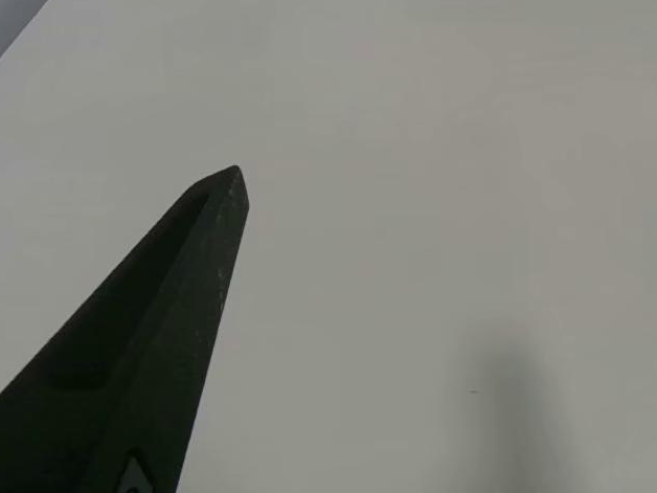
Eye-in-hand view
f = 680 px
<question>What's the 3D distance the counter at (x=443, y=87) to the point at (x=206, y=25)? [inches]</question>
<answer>Around 5.4in.</answer>
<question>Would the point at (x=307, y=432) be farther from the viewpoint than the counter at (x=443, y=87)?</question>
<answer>No.</answer>
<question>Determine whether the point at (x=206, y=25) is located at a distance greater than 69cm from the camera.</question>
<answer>No.</answer>
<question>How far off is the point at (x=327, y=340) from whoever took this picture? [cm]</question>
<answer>It's about 21.3cm away.</answer>
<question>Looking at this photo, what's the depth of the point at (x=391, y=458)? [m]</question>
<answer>Depth: 0.184m.</answer>
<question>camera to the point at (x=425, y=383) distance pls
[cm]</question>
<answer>Maybe 19.7cm.</answer>
